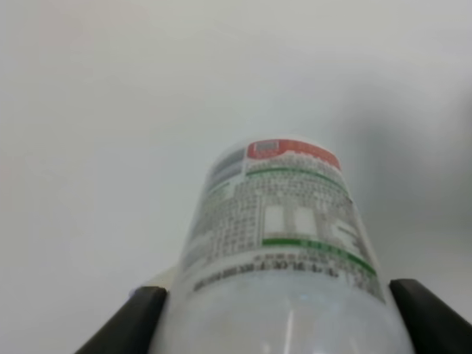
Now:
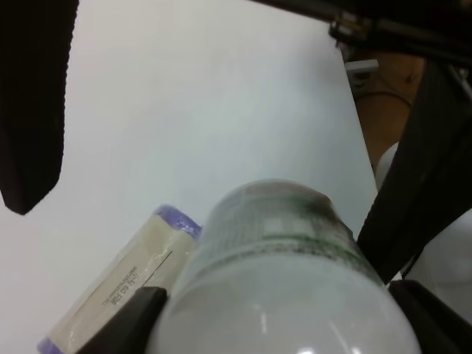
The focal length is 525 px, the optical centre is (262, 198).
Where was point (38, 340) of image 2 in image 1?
[125, 288]
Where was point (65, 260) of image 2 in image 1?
[171, 223]
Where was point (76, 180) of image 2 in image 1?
[203, 154]
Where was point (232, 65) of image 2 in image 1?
[378, 94]
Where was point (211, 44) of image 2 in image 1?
[365, 68]
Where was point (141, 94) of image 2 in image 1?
[285, 94]
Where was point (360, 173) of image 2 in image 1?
[470, 239]
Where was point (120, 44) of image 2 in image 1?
[281, 41]
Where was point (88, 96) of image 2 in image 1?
[238, 80]
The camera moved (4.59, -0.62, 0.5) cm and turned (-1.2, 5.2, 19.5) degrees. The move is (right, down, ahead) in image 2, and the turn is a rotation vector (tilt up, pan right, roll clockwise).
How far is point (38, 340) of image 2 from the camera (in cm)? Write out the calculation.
Match in image 1: (125, 288)
Lens distortion: small
With the camera's turn undone = (125, 288) rotated by (1.2, -5.2, -19.5) degrees = (112, 329)
Shift in x = 112 − 38 = 74 px
Pixels from centre = 112 − 262 = -150 px
Depth = (focal length × move right − pixels from centre × move ahead) / shift = (525 × 4.59 − (-150) × 0.5) / 74 = (2409.75 − (-75)) / 74 = 2484.75 / 74 = 33.6 cm
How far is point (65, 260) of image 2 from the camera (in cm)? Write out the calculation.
Match in image 1: (171, 223)
Lens distortion: small
With the camera's turn undone = (171, 223) rotated by (1.2, -5.2, -19.5) degrees = (134, 250)
Shift in x = 134 − 65 = 69 px
Pixels from centre = 134 − 262 = -128 px
Depth = (focal length × move right − pixels from centre × move ahead) / shift = (525 × 4.59 − (-128) × 0.5) / 69 = (2409.75 − (-64)) / 69 = 2473.75 / 69 = 35.9 cm
